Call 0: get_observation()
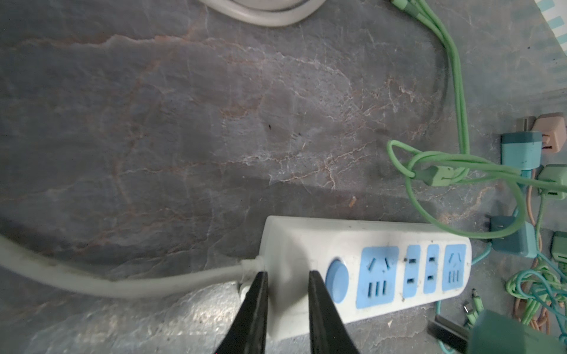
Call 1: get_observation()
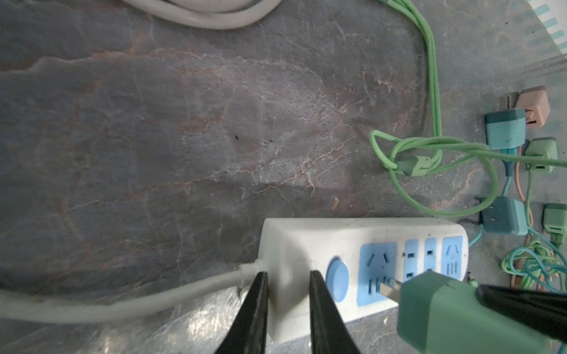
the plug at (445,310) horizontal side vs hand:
right
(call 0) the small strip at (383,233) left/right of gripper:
right
